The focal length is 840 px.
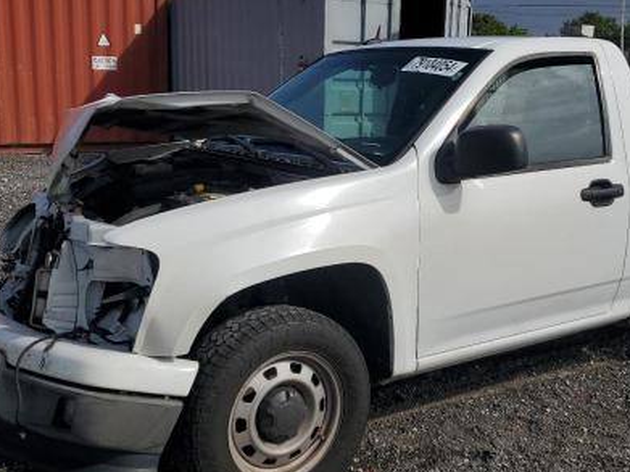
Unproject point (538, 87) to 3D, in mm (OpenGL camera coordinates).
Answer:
(1050, 697, -3891)

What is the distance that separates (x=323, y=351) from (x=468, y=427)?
114 cm

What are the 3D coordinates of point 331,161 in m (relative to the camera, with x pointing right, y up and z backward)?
(0.07, 0.30, -3.45)

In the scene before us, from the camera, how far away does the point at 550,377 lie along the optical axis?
14.9 ft

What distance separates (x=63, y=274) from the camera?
10.2 ft

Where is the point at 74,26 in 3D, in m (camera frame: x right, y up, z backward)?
(-3.60, 3.15, -13.16)

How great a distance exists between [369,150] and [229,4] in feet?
32.8

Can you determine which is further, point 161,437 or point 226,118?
point 226,118

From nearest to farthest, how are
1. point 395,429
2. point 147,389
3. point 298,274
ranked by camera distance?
point 147,389 → point 298,274 → point 395,429

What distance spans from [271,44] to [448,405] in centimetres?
883

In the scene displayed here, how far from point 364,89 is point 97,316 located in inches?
71.0

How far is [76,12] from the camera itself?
43.1 ft

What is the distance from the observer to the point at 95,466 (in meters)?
2.85

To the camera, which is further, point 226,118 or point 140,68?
point 140,68

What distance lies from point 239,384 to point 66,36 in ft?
37.2

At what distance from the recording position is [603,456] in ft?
11.9

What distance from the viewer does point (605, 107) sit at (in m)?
4.06

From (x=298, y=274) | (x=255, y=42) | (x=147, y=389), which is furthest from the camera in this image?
(x=255, y=42)

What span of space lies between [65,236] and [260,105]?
874mm

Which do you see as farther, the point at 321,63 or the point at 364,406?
the point at 321,63

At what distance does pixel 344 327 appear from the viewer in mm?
3487

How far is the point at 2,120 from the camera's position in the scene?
41.9 feet

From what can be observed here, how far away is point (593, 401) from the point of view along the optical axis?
424cm
